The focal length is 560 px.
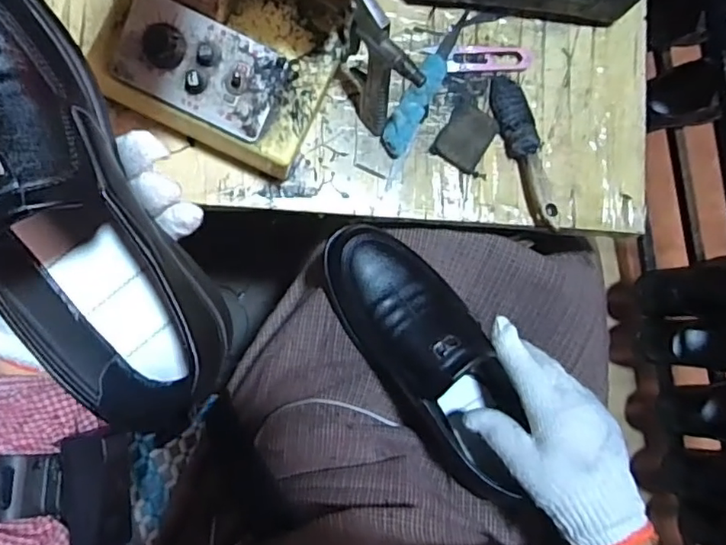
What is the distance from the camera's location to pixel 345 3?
41.9 cm

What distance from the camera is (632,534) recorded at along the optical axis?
38.1cm

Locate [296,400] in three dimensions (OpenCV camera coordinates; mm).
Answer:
(-59, 112, 485)

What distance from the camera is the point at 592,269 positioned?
581 mm

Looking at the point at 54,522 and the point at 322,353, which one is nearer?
the point at 54,522

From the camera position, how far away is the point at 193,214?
0.33 meters

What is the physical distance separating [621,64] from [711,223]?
0.61 metres

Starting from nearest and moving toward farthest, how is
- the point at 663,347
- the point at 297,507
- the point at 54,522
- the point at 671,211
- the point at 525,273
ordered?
the point at 54,522, the point at 297,507, the point at 525,273, the point at 663,347, the point at 671,211

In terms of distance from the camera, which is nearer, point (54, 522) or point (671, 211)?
point (54, 522)

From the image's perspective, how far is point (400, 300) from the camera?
45.8 cm

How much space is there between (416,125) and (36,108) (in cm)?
32.1

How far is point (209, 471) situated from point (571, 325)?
1.155ft

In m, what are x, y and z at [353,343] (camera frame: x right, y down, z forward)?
(-0.009, 0.064, 0.500)

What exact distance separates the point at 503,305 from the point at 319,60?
0.28 metres

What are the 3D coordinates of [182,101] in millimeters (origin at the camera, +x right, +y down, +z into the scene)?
(-133, -126, 412)

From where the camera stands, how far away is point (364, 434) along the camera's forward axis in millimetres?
468

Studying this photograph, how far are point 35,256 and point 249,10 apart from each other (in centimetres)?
25.2

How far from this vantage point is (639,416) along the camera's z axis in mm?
1041

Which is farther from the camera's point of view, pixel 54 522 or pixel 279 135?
pixel 279 135

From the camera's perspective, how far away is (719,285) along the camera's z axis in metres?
0.92

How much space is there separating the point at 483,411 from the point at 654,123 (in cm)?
77.4

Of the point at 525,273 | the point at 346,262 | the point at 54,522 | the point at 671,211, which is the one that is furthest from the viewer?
the point at 671,211

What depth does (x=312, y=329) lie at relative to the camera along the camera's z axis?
1.648 ft
